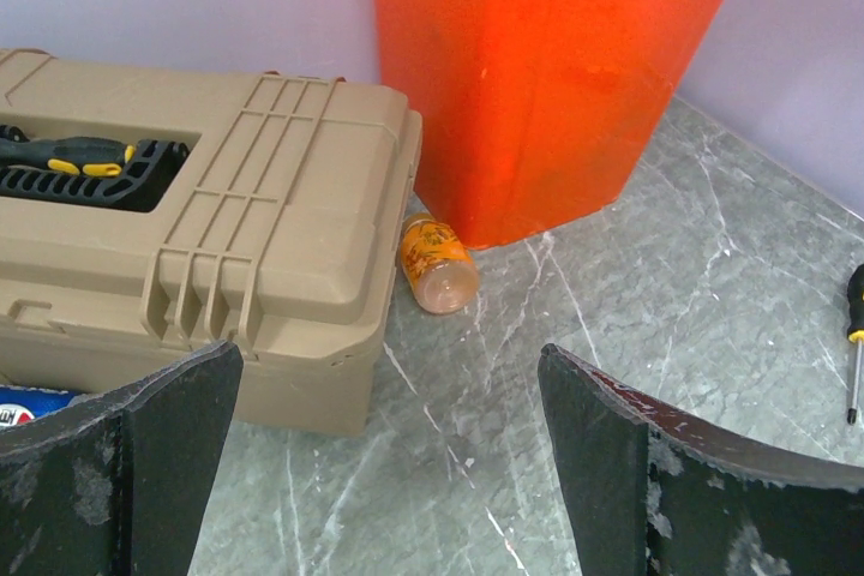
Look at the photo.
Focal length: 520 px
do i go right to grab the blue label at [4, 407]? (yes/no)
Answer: No
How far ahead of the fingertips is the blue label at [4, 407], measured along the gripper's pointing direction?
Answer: 92mm
